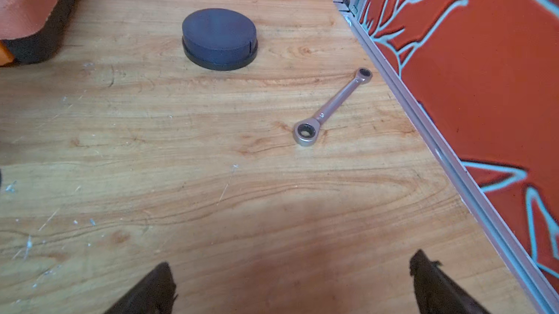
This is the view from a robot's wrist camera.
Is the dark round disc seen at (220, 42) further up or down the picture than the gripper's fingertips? The dark round disc seen at (220, 42) is further up in the picture.
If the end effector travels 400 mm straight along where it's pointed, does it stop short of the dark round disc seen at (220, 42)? nope
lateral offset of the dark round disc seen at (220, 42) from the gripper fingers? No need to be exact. My estimate is 79 mm to the left.
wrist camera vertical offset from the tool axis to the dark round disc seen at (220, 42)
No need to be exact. Move 50 mm up.
